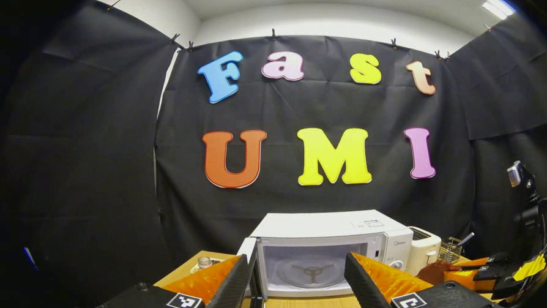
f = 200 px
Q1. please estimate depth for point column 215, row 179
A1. Roughly 0.825 meters.

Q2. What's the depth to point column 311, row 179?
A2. 0.811 meters, roughly.

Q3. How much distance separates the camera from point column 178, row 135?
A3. About 0.859 meters.

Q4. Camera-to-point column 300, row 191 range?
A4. I'd estimate 0.798 meters.

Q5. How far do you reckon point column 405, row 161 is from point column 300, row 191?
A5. Straight line: 0.511 meters.

